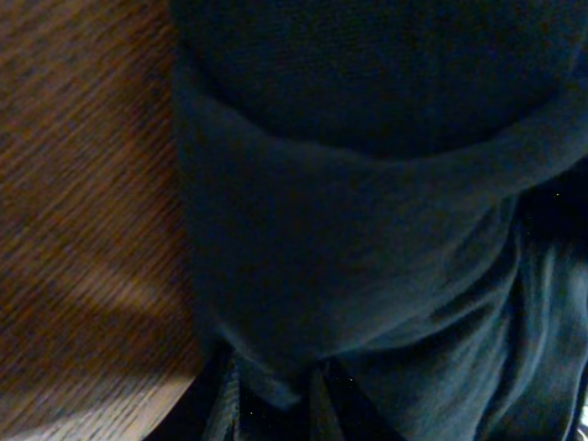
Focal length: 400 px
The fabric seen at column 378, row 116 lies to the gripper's right.
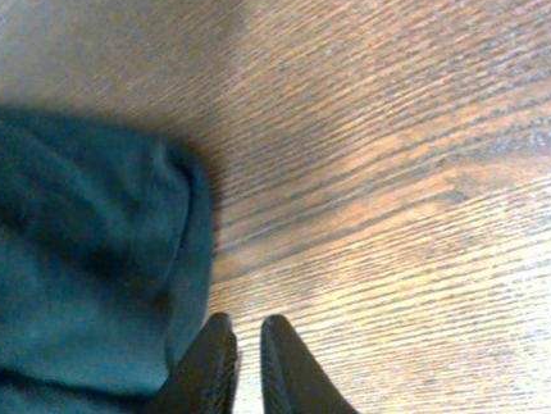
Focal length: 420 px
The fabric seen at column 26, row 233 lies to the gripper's left.
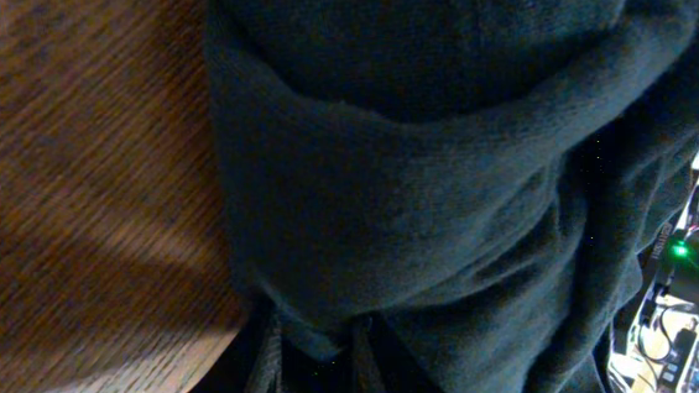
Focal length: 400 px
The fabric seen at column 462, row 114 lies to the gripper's right.
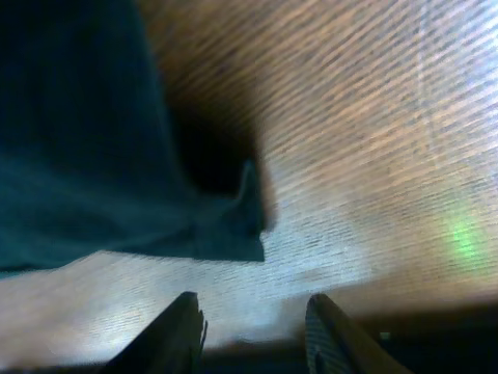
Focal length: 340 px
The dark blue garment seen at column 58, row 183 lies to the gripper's left.
